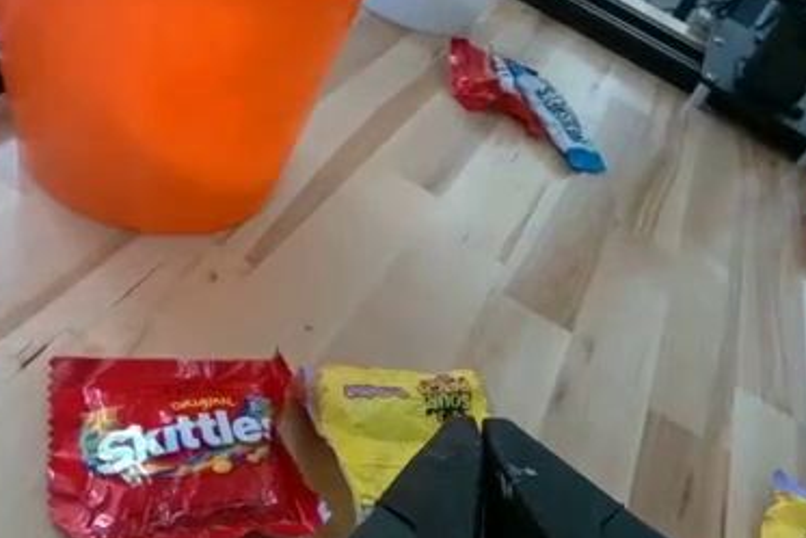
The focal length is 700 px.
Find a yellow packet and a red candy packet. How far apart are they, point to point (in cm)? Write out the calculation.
Yellow packet: at (381, 409), depth ≈ 25.0 cm
Red candy packet: at (173, 476), depth ≈ 20.8 cm
Gap across the image ≈ 6.1 cm
Depth gap = 25.0 - 20.8 = 4.2 cm
Total distance = √(gap across the image² + depth gap²) = √(6.1² + 4.2²) = 7.4 cm
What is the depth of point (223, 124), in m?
0.249
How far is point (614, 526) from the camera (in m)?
0.070
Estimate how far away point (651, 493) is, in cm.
28.6
